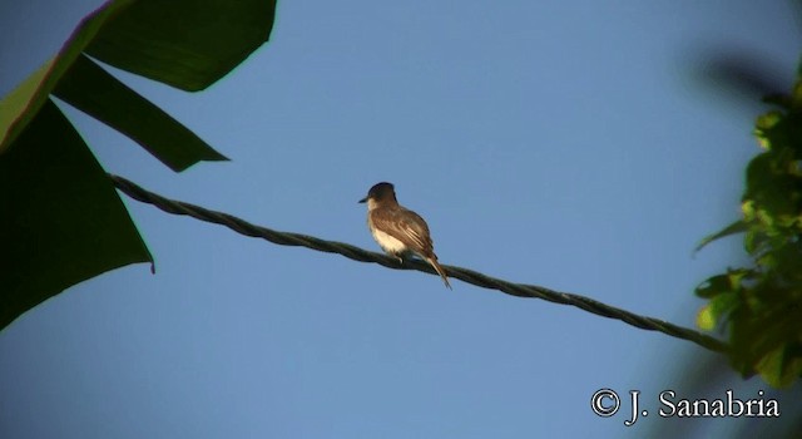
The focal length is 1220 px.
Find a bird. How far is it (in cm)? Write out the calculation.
Pixel: (399, 227)
Edges: (367, 192), (450, 289)
Apparent size = sqrt((450 - 367)**2 + (289 - 192)**2) = 128 px
Physical size ~ 15.5 cm
Depth = focal length * physical size / apparent size = 1220 * 15.5 / 128 = 147.7 cm
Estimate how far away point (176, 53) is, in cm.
60.2
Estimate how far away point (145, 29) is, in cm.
59.3
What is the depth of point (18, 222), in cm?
58.5
